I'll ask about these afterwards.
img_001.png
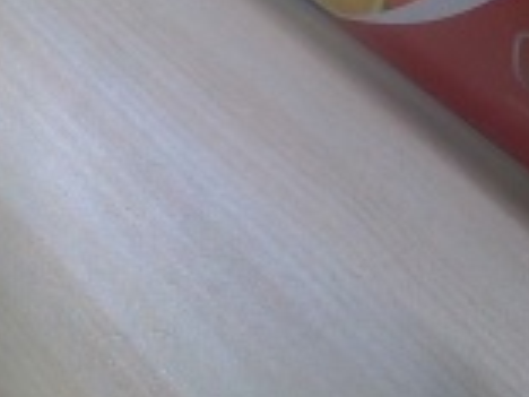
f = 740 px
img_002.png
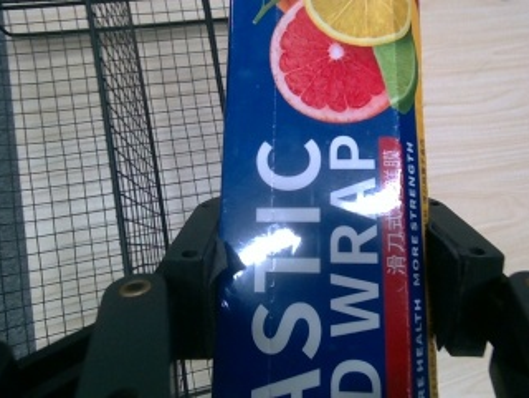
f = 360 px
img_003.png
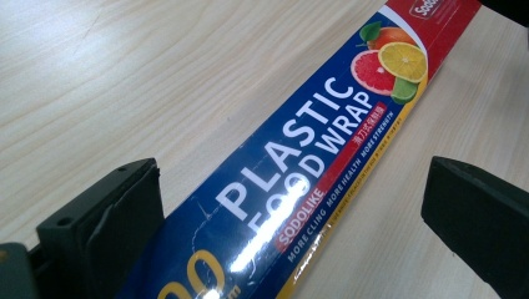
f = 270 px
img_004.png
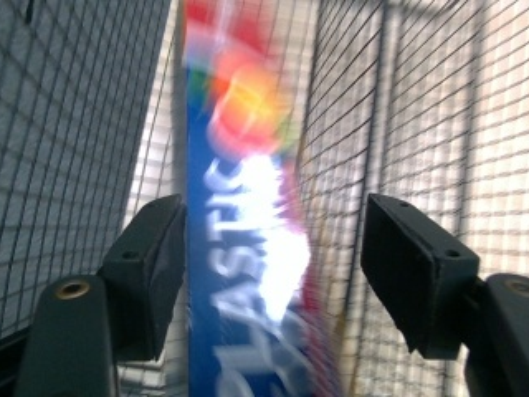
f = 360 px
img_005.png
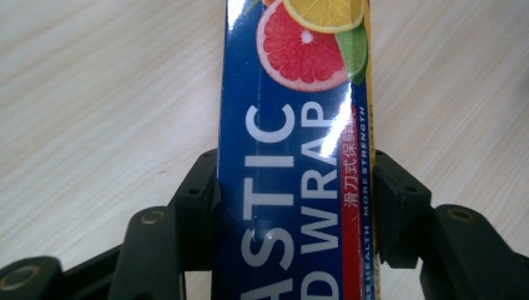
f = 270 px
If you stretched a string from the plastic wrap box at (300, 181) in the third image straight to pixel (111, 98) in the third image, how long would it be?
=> 5.4 inches.
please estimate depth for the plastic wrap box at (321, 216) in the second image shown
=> 3.2 inches.
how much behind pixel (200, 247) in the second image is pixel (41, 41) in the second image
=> 10.8 inches.
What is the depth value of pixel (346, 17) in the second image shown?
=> 3.5 inches.
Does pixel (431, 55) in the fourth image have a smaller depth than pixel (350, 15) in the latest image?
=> No.
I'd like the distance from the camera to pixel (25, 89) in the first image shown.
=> 6.4 inches.
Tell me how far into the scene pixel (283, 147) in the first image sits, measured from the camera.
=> 6.2 inches.
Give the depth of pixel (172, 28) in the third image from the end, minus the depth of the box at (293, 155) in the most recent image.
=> 4.9 inches.
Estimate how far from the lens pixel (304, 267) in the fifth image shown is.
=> 3.0 inches.
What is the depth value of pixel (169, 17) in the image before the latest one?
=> 12.0 inches.
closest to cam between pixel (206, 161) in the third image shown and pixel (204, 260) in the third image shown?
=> Pixel (204, 260) in the third image shown.
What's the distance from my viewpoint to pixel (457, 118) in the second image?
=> 15.2 inches.
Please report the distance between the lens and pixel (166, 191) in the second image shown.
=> 13.5 inches.
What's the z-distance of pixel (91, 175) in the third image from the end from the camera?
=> 5.8 inches.
